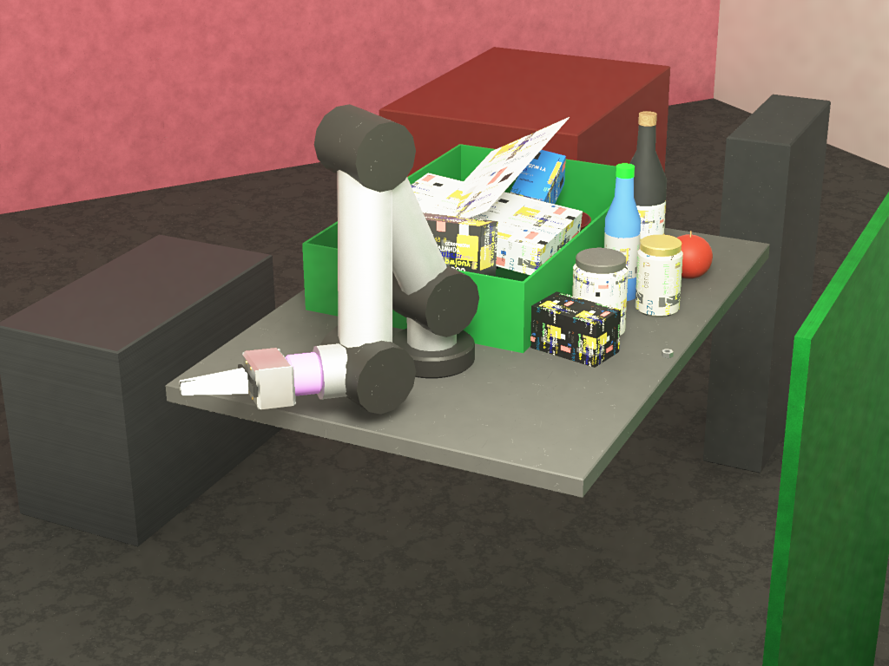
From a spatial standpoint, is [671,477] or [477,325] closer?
[477,325]

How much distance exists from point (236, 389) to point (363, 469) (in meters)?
1.791

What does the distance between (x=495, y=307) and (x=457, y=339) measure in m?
0.082

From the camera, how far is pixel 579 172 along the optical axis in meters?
2.906

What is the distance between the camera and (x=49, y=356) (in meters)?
3.454

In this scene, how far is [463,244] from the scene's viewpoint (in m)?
2.490

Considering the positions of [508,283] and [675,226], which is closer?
[508,283]

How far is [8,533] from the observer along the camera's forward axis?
362.7 cm

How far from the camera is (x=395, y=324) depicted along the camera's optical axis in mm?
2494

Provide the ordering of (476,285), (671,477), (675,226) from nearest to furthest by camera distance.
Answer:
(476,285)
(671,477)
(675,226)

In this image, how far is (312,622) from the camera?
10.801 feet

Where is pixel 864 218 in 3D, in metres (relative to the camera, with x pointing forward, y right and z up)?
(5.546, 1.530, 0.416)

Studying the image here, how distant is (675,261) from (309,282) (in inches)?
23.89

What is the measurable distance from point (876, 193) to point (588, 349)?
3769 millimetres

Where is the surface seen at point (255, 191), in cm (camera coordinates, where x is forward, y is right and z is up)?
(587.1, -72.9, 54.8)

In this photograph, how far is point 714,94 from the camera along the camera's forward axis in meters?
6.996

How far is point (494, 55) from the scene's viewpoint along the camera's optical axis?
469.0 centimetres
